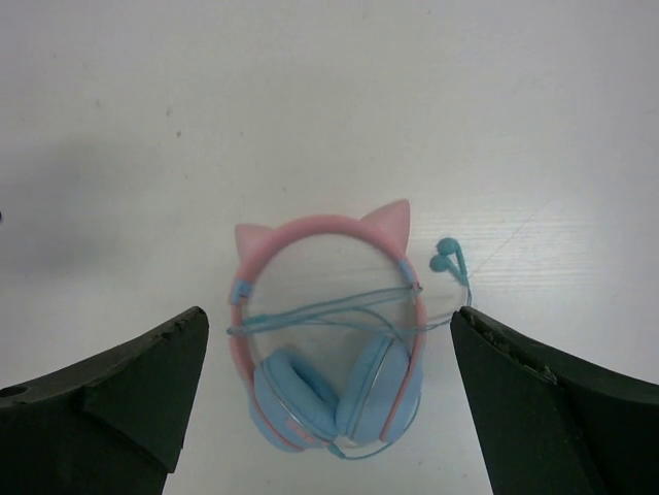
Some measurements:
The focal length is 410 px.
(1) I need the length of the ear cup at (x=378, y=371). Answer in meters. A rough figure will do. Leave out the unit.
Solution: 0.08
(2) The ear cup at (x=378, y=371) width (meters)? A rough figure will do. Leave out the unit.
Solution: 0.04
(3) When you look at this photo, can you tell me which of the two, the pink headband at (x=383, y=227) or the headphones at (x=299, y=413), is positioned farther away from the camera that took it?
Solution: pink headband
